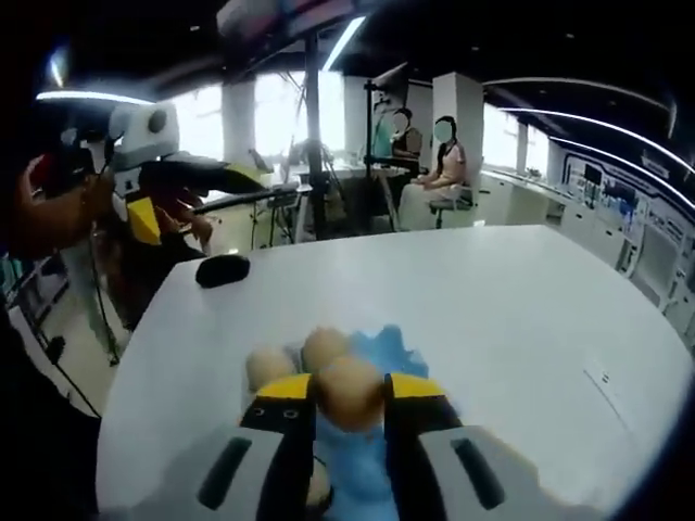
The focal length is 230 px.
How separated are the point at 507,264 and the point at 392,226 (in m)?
1.828

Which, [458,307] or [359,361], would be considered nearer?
[359,361]

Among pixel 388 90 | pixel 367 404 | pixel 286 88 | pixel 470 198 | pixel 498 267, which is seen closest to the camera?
pixel 367 404

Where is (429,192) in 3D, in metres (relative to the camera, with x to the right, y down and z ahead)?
(0.690, -0.657, 1.851)

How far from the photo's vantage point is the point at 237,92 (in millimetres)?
2869

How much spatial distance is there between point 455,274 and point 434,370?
0.203m

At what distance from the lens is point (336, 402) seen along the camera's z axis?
95 millimetres

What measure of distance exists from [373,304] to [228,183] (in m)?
0.223

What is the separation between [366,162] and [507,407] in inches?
65.21

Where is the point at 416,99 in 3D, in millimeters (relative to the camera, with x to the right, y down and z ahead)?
(1357, -3483, 3649)

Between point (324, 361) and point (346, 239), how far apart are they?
1.132 ft

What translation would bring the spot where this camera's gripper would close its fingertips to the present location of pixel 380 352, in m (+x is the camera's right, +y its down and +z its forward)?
(0.016, 0.023, 0.071)

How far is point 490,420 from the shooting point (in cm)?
13.9

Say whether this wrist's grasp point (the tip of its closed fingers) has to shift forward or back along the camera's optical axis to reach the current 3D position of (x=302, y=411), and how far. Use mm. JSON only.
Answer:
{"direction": "back", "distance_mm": 55}

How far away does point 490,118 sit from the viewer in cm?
375.9

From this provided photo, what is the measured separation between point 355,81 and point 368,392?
4863 millimetres

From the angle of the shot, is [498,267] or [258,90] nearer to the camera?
[498,267]

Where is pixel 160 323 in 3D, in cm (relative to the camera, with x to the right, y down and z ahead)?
(-27.5, 8.2, 23.7)

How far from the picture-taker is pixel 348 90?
11.132 ft

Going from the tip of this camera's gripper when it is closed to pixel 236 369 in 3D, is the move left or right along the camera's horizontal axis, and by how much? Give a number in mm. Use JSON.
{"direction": "left", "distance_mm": 129}

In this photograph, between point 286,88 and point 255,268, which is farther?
point 286,88

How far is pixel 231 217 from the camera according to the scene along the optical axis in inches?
126.77

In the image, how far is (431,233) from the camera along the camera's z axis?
51.3 cm

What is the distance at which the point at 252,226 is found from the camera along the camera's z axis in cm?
278.8

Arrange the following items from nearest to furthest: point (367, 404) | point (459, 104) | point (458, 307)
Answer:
point (367, 404)
point (458, 307)
point (459, 104)

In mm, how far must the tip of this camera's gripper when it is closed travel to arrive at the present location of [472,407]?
125

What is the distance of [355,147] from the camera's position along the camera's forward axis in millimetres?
3952
